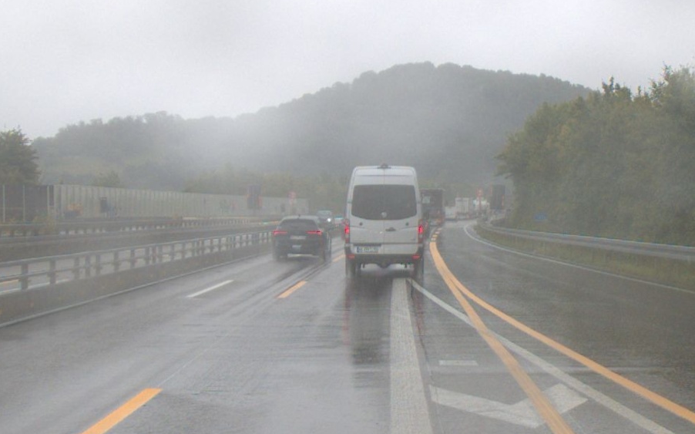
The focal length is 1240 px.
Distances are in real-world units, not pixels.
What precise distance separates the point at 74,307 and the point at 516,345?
843cm

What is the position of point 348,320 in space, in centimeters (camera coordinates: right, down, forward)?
(4, 236, 2992)

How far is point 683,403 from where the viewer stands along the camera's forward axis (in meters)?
10.1

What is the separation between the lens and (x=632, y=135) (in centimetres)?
5128

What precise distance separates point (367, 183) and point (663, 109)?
17.3 meters

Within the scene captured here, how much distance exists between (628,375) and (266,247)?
1447 inches

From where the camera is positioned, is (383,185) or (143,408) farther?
(383,185)

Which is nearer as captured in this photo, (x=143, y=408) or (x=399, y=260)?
(x=143, y=408)

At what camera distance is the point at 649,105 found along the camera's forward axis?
155 ft

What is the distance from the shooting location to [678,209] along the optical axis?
43128 mm

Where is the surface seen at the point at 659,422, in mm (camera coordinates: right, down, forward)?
(2320, 1459, 9159)

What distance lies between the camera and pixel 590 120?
59112 millimetres

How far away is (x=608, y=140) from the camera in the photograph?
55.0m

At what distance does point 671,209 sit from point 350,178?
17.6m

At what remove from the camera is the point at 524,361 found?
12830 millimetres

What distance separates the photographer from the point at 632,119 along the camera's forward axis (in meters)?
52.3

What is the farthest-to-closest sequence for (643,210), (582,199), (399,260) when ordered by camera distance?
1. (582,199)
2. (643,210)
3. (399,260)

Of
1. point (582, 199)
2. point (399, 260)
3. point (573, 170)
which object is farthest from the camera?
point (573, 170)

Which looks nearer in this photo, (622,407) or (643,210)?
(622,407)

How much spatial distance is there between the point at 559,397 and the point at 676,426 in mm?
1781

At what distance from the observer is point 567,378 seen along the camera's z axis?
37.8 ft

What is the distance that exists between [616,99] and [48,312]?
4329 centimetres

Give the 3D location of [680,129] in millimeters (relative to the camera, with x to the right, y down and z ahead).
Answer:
(11484, -2875, 42312)
